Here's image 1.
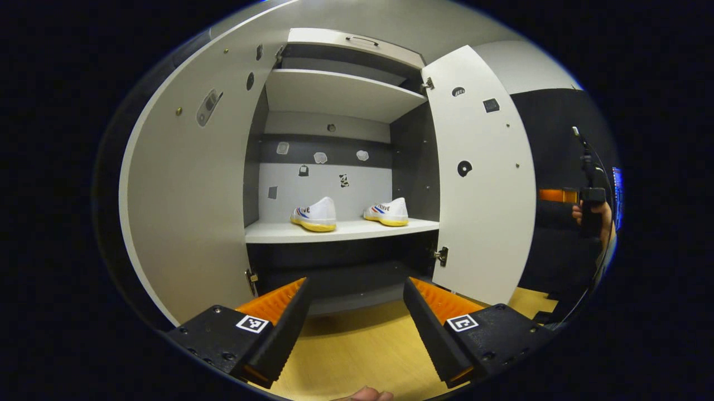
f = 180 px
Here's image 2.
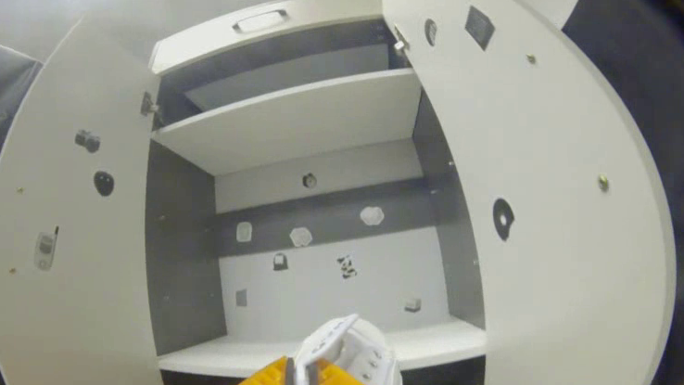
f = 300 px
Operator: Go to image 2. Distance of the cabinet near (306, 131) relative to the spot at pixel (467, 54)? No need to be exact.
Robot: Estimated: 41 cm.
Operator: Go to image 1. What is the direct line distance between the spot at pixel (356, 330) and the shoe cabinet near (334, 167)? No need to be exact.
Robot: Estimated: 58 cm.
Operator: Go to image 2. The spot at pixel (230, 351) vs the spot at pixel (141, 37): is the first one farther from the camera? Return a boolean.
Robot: False
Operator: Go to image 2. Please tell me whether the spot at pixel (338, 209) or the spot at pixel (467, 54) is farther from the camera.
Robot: The spot at pixel (338, 209) is further away.
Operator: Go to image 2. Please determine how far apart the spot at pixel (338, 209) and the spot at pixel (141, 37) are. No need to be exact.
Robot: Roughly 69 cm in a straight line.
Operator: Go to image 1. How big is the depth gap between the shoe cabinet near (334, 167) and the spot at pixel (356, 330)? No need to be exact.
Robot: Roughly 25 cm.
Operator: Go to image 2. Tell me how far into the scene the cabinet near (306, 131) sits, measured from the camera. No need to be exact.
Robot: I'd estimate 61 cm.
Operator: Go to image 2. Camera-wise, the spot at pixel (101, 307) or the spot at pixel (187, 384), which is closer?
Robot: Pretty sure it's the spot at pixel (101, 307).
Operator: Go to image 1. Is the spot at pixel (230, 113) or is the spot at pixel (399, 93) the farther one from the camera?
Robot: The spot at pixel (399, 93).
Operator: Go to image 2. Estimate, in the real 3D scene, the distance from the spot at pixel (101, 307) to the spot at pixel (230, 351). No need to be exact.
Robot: About 27 cm, straight-line.
